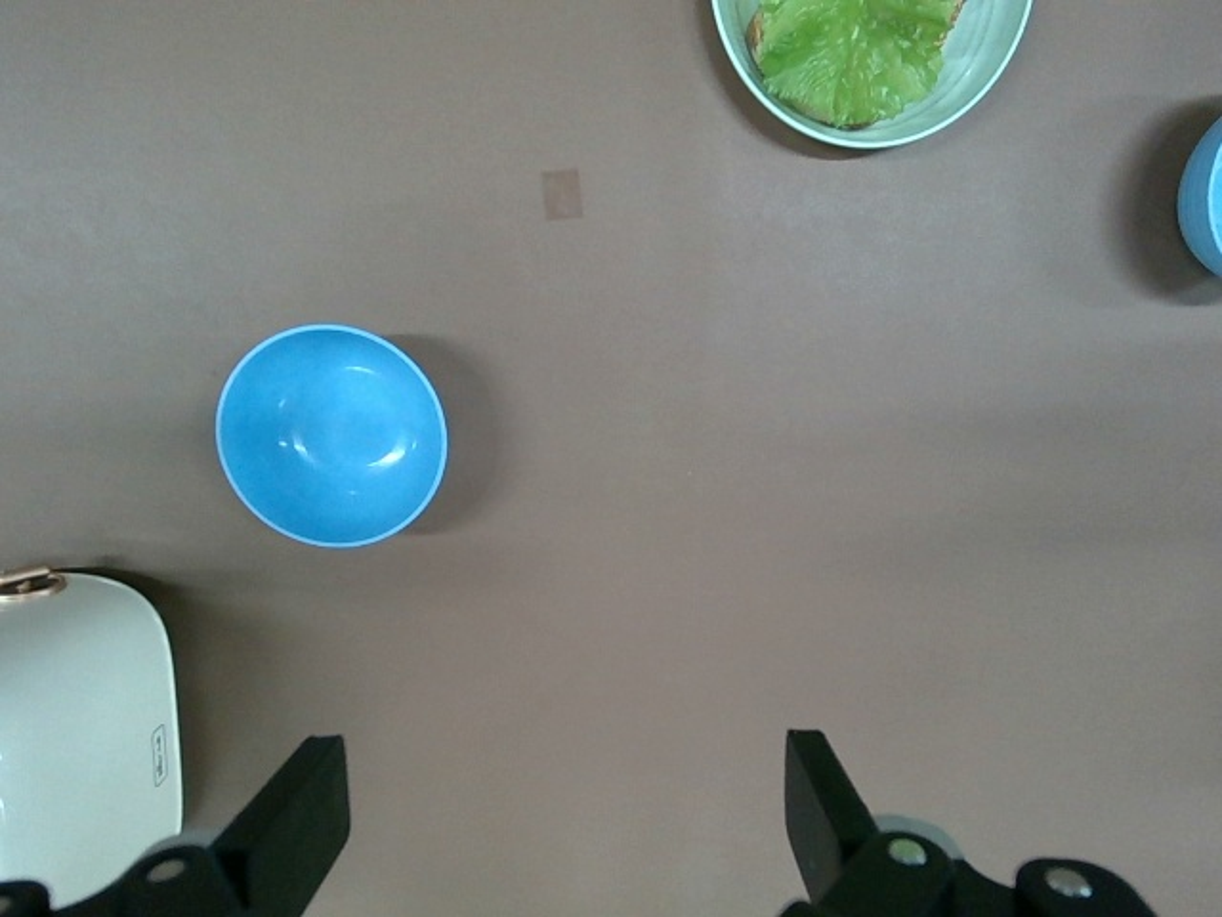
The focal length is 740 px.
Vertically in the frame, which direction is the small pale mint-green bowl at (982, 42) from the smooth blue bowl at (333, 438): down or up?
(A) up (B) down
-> A
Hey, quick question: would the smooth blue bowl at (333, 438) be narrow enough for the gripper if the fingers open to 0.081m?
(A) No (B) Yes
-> A
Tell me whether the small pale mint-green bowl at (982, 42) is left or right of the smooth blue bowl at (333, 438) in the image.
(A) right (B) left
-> A
